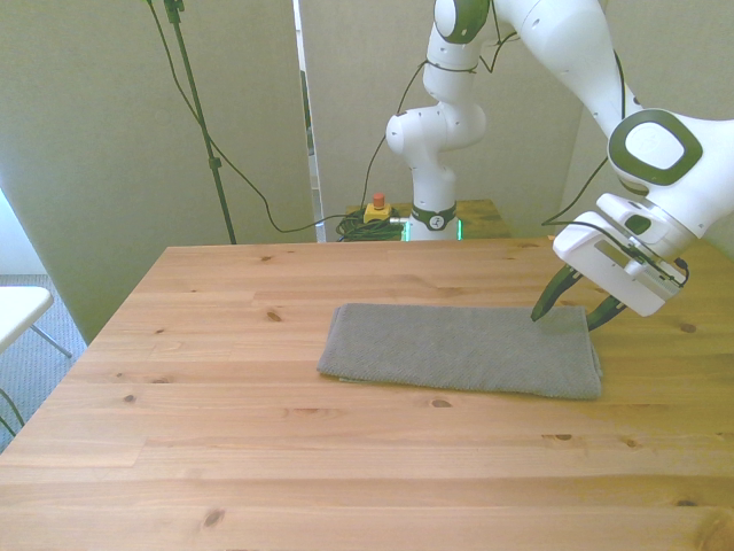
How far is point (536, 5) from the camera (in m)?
0.660
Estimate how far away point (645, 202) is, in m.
0.605
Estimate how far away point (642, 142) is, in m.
0.584
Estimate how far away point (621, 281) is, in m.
0.639
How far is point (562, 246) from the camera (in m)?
0.614
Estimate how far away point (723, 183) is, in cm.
54.6
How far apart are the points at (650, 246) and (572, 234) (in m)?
0.095
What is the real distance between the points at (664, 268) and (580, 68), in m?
0.322
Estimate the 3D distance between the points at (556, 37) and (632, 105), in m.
0.164
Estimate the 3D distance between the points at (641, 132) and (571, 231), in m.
0.150
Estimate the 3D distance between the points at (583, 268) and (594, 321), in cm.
11.0
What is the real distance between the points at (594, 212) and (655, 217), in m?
0.070
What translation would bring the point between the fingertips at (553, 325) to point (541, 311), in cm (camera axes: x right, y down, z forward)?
-2.9, -2.3, -2.8
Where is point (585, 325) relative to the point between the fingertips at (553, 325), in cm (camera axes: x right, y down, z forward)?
4.9, 0.0, -0.1
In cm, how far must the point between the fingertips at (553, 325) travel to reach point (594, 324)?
5.9
